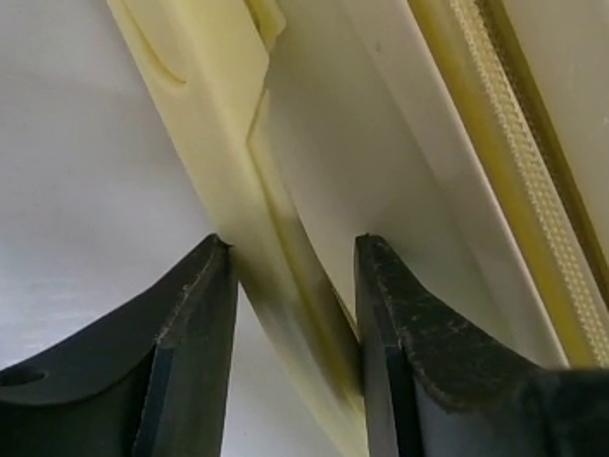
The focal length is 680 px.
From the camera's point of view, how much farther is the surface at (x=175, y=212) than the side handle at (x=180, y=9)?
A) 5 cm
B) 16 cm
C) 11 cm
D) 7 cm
D
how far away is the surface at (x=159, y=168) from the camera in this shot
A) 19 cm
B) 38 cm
A
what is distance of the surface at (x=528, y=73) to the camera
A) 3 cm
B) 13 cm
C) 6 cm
B
